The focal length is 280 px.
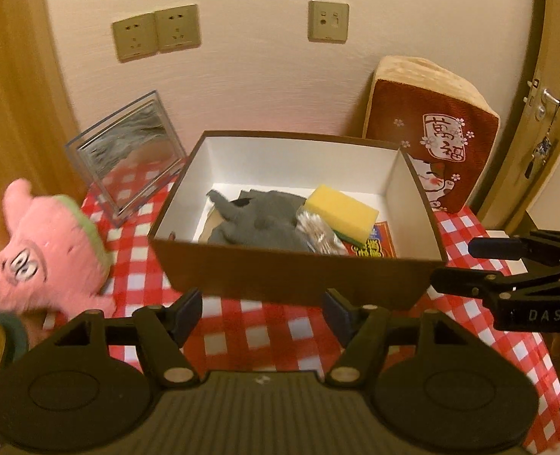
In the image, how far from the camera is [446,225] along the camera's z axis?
1.578 feet

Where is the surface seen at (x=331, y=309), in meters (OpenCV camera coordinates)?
(0.024, 0.038, 0.127)

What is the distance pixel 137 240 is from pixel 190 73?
13.59 inches

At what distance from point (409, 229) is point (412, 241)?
2.3 centimetres

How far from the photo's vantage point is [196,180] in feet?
1.446

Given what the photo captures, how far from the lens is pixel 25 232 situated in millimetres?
253

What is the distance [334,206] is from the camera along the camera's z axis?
0.438 meters

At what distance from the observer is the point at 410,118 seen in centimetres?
41.1

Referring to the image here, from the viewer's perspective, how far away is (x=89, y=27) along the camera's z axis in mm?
354

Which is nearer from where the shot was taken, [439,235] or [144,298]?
[439,235]

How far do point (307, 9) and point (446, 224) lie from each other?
500 mm

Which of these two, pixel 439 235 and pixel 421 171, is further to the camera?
pixel 421 171

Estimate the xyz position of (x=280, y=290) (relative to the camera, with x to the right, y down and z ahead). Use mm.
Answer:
(1, 78, 347)

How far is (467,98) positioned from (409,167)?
0.164 meters

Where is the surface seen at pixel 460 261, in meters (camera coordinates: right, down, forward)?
(0.318, 0.060, 0.426)

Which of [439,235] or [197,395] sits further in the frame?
[439,235]

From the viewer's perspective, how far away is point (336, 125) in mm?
651

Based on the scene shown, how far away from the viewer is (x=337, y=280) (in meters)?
0.318

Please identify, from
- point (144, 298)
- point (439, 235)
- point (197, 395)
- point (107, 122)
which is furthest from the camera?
point (107, 122)

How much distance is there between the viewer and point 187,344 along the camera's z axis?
33.2 centimetres

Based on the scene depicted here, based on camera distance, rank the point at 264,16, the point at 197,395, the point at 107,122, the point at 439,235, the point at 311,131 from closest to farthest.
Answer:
1. the point at 197,395
2. the point at 439,235
3. the point at 107,122
4. the point at 264,16
5. the point at 311,131

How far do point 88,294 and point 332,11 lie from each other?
2.139 feet

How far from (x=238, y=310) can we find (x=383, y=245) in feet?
0.821
